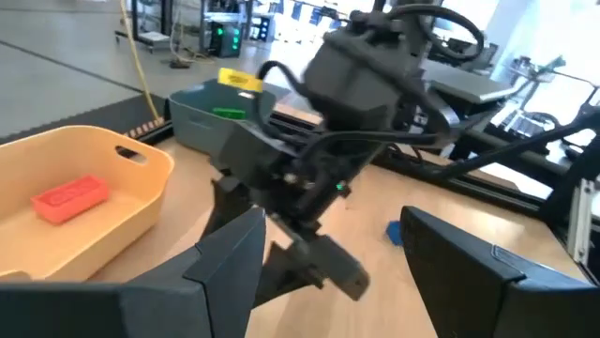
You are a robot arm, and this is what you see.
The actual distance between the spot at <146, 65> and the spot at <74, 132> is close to 3.56 metres.
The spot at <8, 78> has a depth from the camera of 2.36 metres.
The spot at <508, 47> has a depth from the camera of 3.77 metres.
